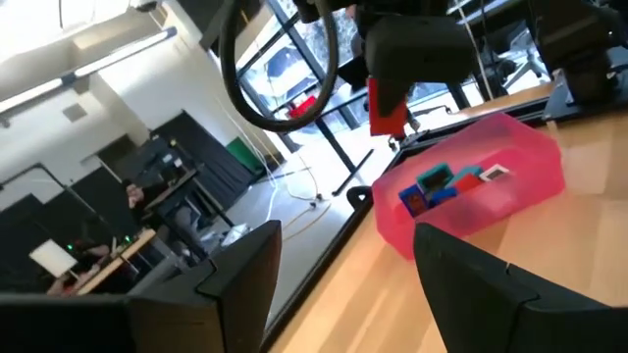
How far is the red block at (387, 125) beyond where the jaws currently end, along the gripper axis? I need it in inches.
8.0 inches
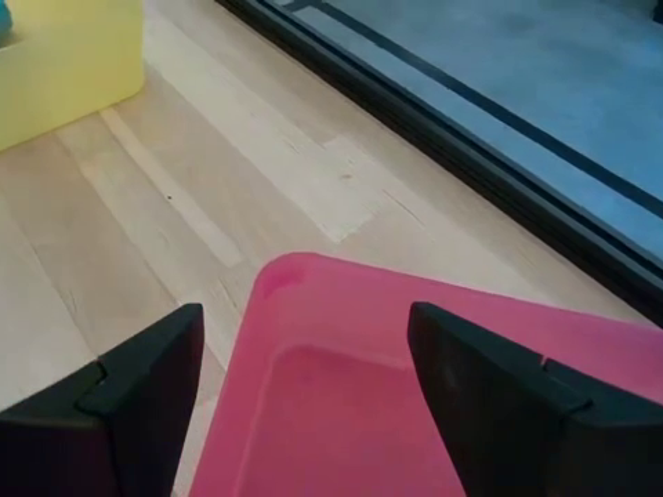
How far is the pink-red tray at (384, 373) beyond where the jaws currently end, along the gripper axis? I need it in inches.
3.4 inches
